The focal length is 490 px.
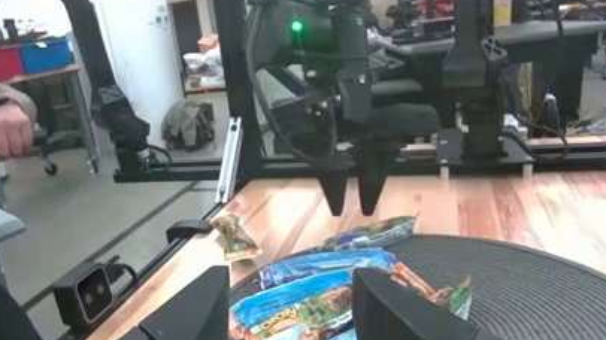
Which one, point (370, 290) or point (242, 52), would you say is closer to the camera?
point (370, 290)

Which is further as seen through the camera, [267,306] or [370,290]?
[267,306]

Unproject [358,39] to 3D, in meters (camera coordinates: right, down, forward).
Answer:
(0.052, -0.124, 0.482)

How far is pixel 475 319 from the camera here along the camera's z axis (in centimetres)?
39.2

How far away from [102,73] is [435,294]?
62.1cm

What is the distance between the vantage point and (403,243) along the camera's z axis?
1.748 ft

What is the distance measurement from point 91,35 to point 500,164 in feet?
2.10

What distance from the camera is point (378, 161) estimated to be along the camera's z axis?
491mm

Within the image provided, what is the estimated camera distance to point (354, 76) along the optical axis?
1.548 feet

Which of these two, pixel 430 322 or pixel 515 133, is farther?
pixel 515 133

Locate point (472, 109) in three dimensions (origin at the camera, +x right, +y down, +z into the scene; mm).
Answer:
(233, -83, 713)

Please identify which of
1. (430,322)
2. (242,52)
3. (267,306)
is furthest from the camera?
(242,52)

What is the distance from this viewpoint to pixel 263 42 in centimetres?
46.1

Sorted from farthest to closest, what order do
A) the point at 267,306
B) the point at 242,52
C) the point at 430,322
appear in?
1. the point at 242,52
2. the point at 267,306
3. the point at 430,322

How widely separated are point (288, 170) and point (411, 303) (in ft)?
2.22

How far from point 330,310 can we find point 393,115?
0.19m

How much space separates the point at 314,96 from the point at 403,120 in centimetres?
8.7

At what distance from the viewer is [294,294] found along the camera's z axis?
1.335 ft

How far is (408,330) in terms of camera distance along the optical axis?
0.08 m

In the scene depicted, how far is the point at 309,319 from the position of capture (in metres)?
0.37

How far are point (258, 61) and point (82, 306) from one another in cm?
27.5

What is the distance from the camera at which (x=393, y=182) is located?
708mm

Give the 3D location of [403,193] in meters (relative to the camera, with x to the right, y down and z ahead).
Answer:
(0.132, 0.032, 0.666)
